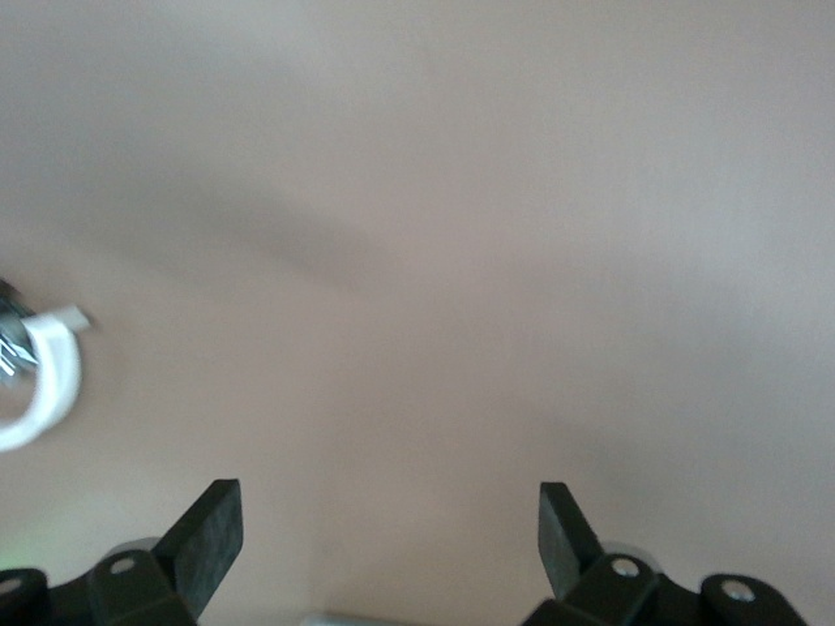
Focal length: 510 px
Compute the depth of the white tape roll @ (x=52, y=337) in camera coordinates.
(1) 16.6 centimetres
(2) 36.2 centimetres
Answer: (2)
